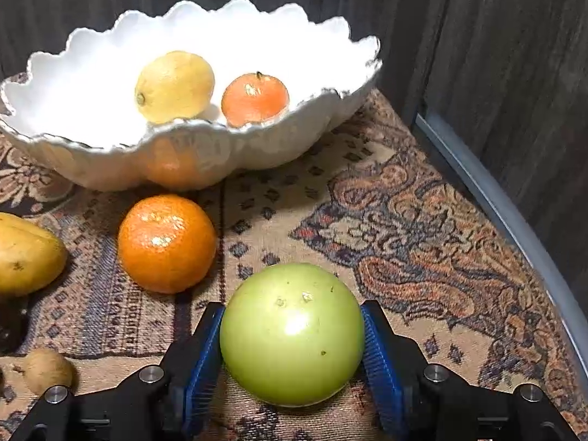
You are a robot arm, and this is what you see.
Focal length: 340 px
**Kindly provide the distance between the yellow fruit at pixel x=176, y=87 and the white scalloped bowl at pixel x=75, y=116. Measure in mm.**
107 mm

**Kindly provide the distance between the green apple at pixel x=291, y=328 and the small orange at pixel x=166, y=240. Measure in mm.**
68 mm

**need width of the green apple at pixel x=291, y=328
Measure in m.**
0.043 m

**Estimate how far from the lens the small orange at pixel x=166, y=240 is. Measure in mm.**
129 mm

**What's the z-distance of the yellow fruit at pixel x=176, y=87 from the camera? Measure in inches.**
7.5 in

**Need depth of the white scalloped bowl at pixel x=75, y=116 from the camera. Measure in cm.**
22.3 cm

